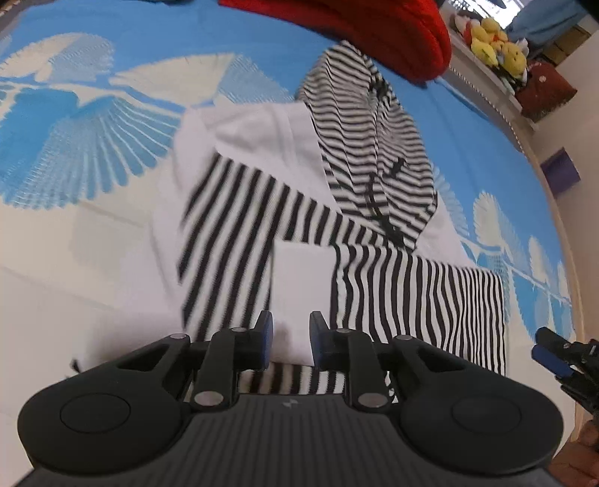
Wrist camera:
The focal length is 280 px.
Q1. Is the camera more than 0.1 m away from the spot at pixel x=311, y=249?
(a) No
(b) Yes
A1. b

